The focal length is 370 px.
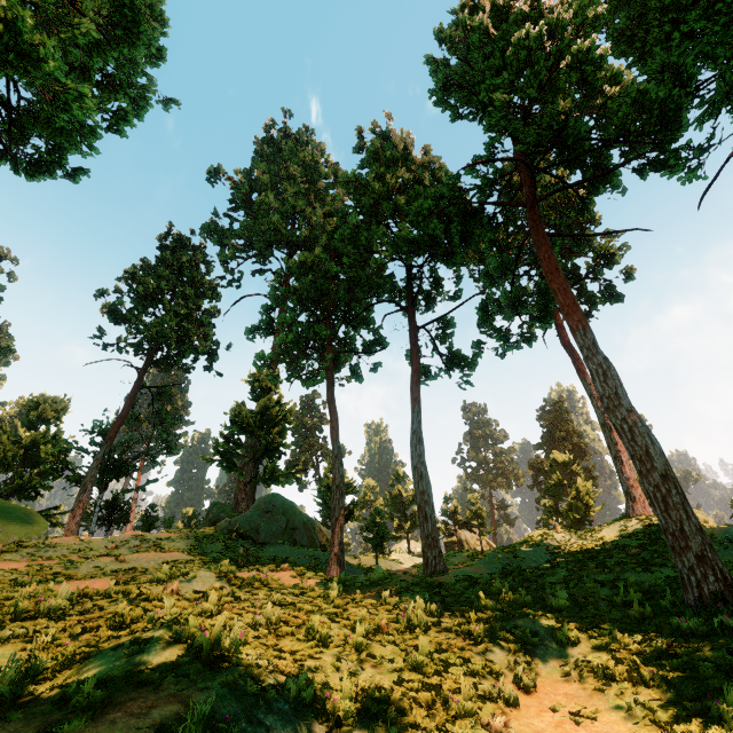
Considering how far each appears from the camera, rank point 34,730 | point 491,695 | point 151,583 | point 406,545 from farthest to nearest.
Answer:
point 406,545
point 151,583
point 491,695
point 34,730

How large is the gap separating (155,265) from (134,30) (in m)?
24.2

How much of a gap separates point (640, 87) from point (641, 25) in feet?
24.7

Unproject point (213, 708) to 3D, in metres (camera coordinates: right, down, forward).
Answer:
(-1.77, 3.96, 4.25)

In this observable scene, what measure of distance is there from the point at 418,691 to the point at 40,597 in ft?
25.6

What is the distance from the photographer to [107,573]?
11.8 meters

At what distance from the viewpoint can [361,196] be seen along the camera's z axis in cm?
2298

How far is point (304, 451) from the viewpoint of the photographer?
61031 millimetres

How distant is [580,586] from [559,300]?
29.7ft

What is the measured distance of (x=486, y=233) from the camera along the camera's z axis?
19000 mm

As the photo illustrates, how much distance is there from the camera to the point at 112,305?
28766mm

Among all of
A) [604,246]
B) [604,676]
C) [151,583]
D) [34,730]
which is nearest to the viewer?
[34,730]

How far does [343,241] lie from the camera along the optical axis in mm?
20859

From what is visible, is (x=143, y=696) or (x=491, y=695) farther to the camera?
(x=491, y=695)

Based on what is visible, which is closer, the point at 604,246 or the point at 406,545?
the point at 604,246

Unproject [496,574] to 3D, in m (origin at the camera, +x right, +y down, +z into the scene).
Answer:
(4.92, 7.87, 13.88)

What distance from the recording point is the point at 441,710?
5555 mm

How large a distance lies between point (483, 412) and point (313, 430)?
115ft

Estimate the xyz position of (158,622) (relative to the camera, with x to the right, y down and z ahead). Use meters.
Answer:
(-3.57, 4.39, 6.29)

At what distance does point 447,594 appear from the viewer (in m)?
10.5

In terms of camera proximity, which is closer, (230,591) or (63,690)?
(63,690)

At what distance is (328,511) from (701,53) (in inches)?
1349

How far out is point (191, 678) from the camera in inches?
187
